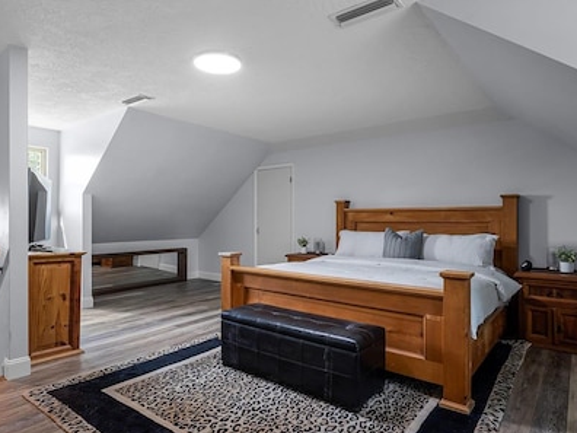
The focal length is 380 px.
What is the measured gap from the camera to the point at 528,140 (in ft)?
14.0

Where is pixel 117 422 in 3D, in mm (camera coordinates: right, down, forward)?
(-1003, 1193, 2165)

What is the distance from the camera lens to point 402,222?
498 centimetres

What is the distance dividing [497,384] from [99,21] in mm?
3655

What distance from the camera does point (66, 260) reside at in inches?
128

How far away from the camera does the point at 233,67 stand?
312 cm

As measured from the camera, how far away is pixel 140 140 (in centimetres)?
468

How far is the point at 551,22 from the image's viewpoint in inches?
76.1

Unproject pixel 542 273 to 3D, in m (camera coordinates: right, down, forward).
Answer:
(2.36, 0.53, 3.75)

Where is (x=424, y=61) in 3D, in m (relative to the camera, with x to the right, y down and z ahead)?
(1.05, -1.21, 3.07)

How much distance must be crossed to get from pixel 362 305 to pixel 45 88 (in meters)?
3.46

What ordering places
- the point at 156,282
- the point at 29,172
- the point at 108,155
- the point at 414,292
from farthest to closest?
the point at 156,282 → the point at 108,155 → the point at 29,172 → the point at 414,292

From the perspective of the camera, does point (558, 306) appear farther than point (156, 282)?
No

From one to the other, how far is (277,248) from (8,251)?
411 cm

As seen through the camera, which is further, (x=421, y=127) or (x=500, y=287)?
(x=421, y=127)

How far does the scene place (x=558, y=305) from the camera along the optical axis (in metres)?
3.60

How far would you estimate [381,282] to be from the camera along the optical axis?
2.91m

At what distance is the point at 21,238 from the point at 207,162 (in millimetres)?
3268

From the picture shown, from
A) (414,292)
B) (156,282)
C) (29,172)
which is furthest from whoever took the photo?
(156,282)

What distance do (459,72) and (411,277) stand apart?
68.7 inches

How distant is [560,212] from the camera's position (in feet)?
13.4

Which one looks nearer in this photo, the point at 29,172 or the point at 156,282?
the point at 29,172

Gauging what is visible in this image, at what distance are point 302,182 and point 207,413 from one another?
420 centimetres
